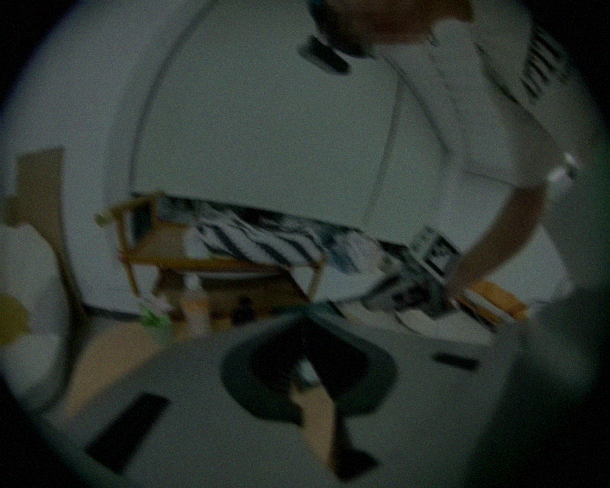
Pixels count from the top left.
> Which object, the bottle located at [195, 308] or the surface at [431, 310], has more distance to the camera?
bottle located at [195, 308]
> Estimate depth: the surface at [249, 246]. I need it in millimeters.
373
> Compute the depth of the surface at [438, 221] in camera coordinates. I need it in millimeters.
2075
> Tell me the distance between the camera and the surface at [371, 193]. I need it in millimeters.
1231
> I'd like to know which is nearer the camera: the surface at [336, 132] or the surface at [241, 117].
surface at [241, 117]
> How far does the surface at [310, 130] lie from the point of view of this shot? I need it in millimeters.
786
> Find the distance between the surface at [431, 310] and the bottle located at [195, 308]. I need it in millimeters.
485
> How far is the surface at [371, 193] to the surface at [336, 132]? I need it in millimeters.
624
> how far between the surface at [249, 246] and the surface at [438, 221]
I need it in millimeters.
3100
